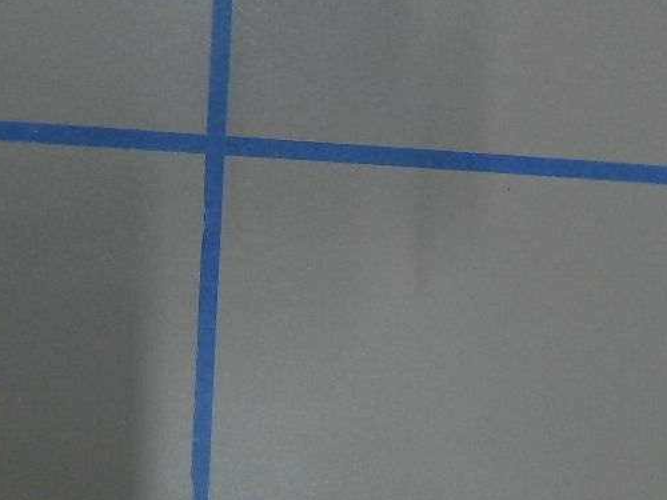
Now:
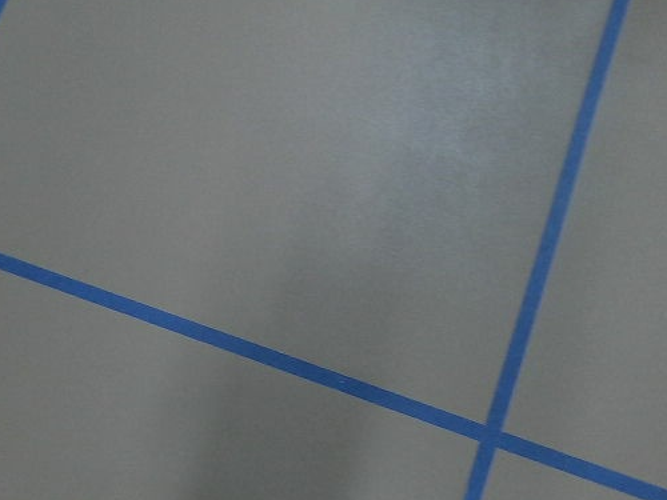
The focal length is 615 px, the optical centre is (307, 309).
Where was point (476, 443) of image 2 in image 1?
[203, 156]
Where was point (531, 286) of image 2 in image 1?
out of view
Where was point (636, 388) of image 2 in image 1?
[361, 50]
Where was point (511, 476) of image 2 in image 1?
[252, 182]
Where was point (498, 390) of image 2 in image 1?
[215, 92]
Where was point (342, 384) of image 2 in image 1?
[39, 134]
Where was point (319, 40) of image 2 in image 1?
out of view
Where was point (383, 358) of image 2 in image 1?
[77, 91]
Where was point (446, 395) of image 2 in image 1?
[159, 114]
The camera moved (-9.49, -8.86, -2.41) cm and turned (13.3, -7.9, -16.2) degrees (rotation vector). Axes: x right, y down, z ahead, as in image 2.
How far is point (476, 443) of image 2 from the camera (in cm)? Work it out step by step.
Match in image 1: (203, 156)
Lens distortion: small
With the camera's turn undone = (203, 156) rotated by (-13.3, 7.9, 16.2) degrees = (315, 291)
Disparity in x = 315 - 476 = -161 px
Pixels from centre = 315 - 307 = 8 px
Depth = (focal length · move right - pixels from centre · move ahead) / disparity = (615 · (-9.49) - 8 · (-2.41)) / (-161) = (-5836.35 - (-19.28)) / (-161) = -5817.07 / (-161) = 36.1 cm
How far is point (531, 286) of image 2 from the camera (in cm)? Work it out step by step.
Match in image 1: out of view, so can't triangulate
Estimated depth ≈ 38.1 cm
